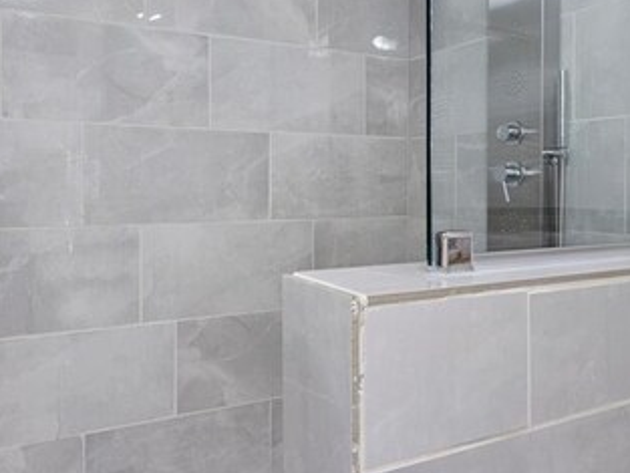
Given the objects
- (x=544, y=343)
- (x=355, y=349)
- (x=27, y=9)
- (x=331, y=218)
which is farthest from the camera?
(x=331, y=218)

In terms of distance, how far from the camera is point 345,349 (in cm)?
51

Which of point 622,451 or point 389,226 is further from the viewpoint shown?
point 389,226

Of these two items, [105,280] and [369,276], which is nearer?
[369,276]

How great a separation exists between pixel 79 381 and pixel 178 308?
288mm

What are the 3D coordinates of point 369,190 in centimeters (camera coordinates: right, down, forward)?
(16, -15, 178)

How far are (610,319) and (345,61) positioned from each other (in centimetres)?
124

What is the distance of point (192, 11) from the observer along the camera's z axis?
1.48 m

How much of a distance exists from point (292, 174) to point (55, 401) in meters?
0.84

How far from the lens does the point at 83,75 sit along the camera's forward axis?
4.52 feet

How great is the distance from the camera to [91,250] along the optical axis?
143cm

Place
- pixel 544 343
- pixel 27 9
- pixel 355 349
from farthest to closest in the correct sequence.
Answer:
1. pixel 27 9
2. pixel 544 343
3. pixel 355 349

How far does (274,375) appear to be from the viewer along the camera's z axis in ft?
5.56

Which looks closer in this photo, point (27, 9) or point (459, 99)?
point (459, 99)

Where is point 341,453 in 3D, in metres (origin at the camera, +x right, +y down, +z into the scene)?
(0.02, 0.18, 0.53)

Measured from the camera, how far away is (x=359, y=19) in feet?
5.63

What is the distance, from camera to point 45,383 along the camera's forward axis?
142 cm

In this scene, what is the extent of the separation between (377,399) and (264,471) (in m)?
1.31

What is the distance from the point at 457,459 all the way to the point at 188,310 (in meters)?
1.09

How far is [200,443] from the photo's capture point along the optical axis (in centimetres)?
161

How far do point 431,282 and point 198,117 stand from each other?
111cm

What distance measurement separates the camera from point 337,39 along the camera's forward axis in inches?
66.4

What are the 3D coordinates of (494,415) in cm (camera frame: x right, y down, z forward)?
(17, 17, 59)
